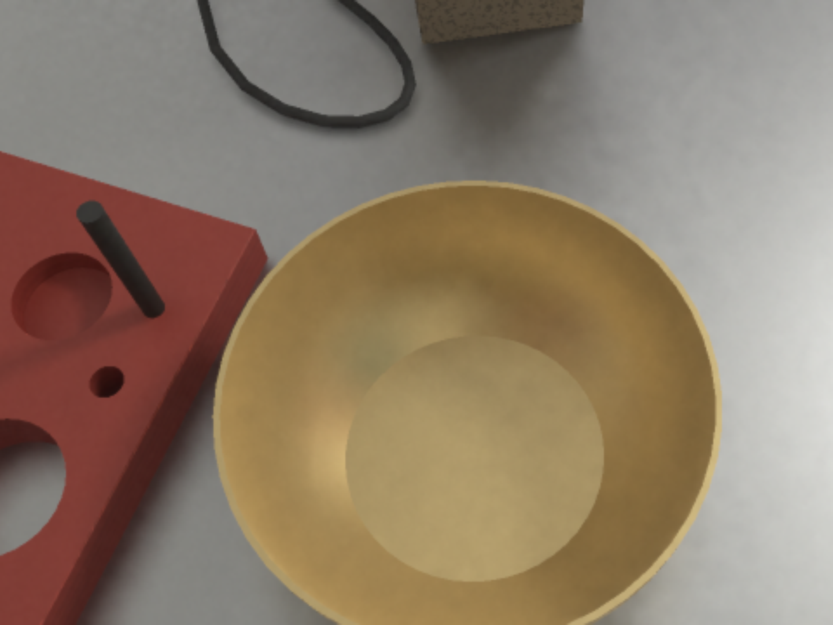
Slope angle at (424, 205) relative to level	84 deg
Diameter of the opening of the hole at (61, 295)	1.2 inches
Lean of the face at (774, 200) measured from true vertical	90 deg
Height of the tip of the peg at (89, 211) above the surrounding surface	2.1 inches
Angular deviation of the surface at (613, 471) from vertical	50 deg
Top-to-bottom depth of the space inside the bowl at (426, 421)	1.8 inches
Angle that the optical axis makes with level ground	62 deg
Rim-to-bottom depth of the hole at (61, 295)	0.4 inches
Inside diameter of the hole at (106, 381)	0.4 inches
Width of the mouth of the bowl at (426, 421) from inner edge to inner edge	4.9 inches
